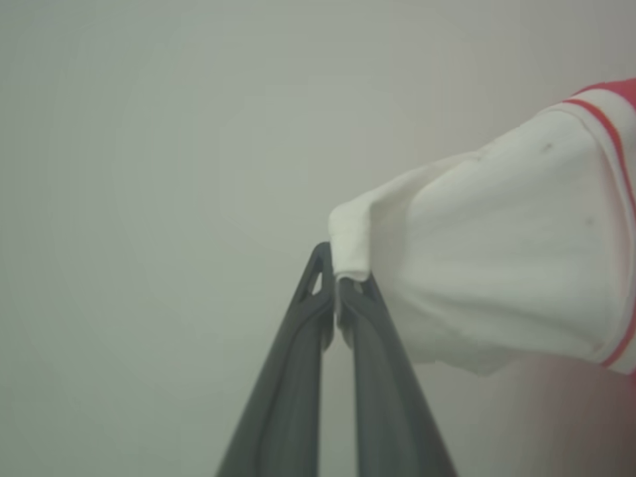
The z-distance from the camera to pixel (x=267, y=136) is 347 millimetres.
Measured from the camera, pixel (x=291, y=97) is 343 millimetres away.
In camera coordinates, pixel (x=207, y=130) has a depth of 344 millimetres.
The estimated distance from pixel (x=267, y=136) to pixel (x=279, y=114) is 27 millimetres.
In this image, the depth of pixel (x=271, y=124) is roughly 345 millimetres.
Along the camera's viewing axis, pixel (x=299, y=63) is 342 millimetres out.
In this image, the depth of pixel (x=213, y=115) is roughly 344 millimetres.
